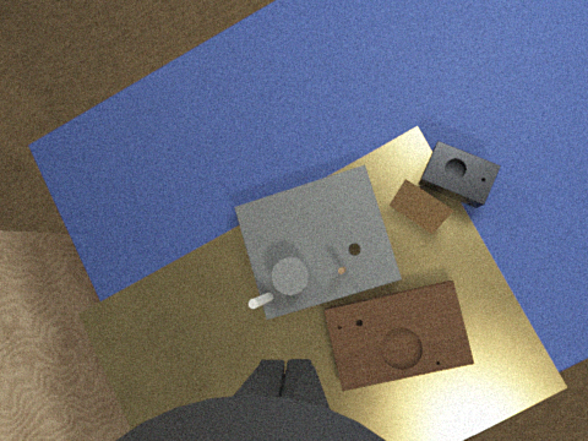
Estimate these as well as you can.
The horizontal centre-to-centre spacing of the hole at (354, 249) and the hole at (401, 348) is 120 mm.
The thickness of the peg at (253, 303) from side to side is 10 mm.
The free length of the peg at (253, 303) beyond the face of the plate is 67 mm.
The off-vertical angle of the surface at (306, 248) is 90 degrees.
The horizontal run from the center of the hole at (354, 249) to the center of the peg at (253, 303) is 112 mm.
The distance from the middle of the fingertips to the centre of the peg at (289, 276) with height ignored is 66 mm.
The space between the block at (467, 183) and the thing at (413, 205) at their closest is 12 mm.
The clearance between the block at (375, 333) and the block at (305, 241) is 8 mm.
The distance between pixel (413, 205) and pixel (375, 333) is 148 mm.
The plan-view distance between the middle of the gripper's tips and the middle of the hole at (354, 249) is 43 mm.
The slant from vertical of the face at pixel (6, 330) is 0 degrees.
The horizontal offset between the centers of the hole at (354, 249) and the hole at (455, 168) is 140 mm.
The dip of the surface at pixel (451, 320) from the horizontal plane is 0 degrees.
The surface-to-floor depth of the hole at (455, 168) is 15 mm.
